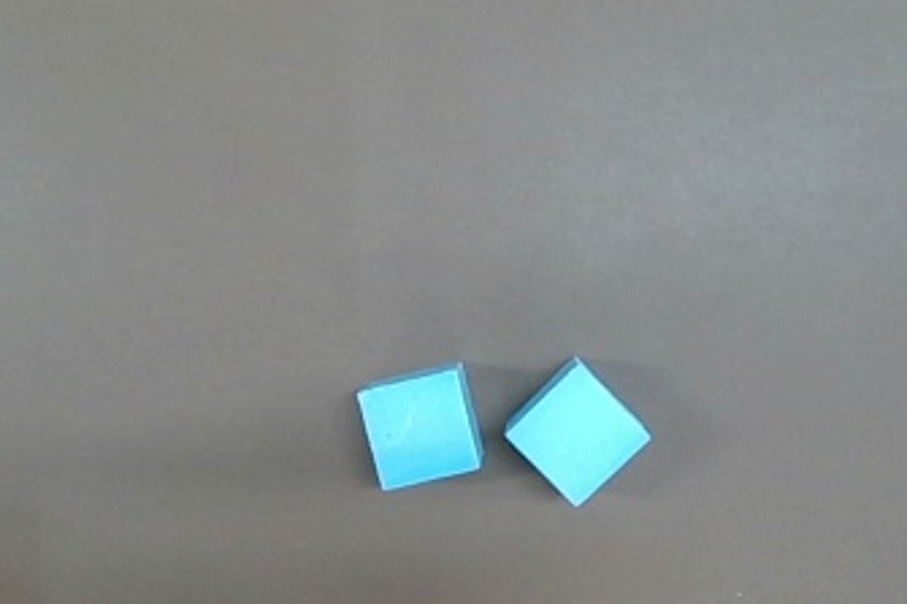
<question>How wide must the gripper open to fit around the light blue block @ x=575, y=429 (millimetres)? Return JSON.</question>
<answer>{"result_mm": 65}</answer>
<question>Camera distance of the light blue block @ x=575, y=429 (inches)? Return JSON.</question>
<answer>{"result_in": 23.9}</answer>
